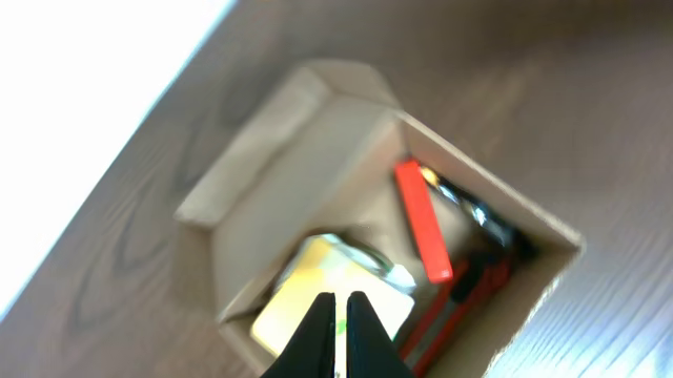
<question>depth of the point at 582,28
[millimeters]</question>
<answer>306 millimeters</answer>
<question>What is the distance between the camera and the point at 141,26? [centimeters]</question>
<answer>34.5 centimeters</answer>
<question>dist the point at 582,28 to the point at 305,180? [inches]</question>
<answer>11.2 inches</answer>
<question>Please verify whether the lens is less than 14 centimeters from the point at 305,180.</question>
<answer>no</answer>
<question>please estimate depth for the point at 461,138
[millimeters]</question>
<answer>314 millimeters</answer>
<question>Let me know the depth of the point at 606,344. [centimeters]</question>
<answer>25.5 centimeters</answer>
